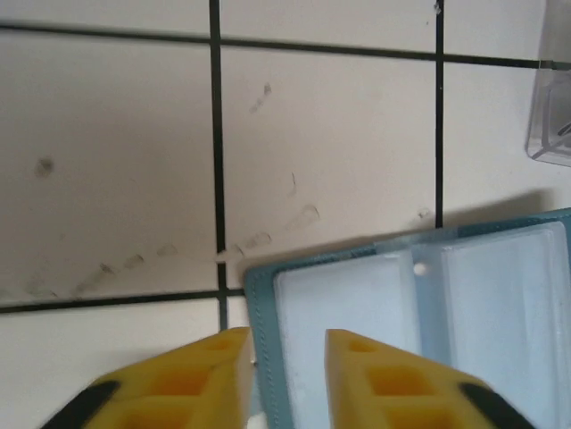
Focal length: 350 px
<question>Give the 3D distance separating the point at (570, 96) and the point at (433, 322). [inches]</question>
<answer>roughly 5.2 inches</answer>
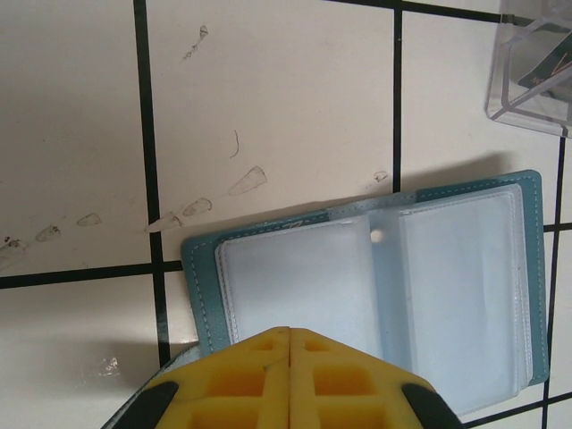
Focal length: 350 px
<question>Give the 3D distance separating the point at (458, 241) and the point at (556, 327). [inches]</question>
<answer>roughly 4.0 inches</answer>
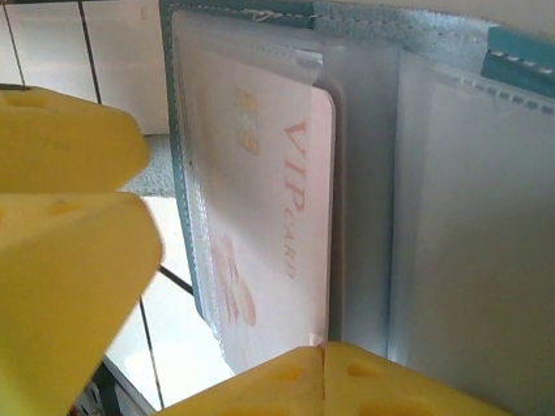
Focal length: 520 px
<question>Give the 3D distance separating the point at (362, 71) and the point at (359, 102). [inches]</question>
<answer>roughly 0.2 inches</answer>
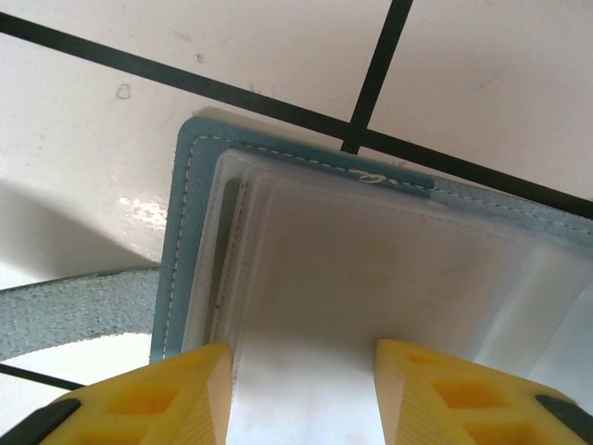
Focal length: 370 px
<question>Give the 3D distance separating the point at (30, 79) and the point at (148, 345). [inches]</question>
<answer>roughly 2.9 inches</answer>
